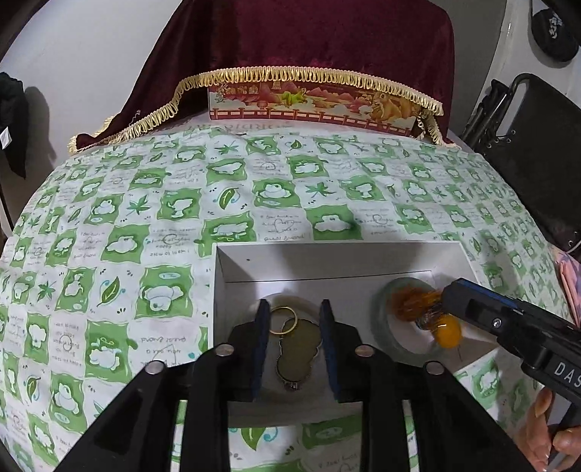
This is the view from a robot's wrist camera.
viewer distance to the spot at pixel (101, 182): 21.7 centimeters
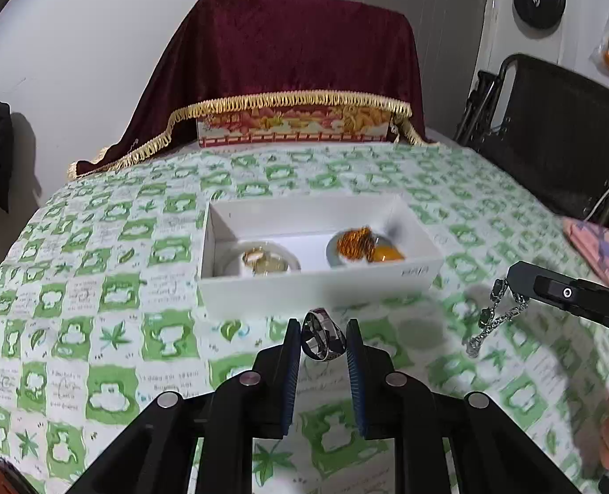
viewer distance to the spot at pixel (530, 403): 13.0 centimeters
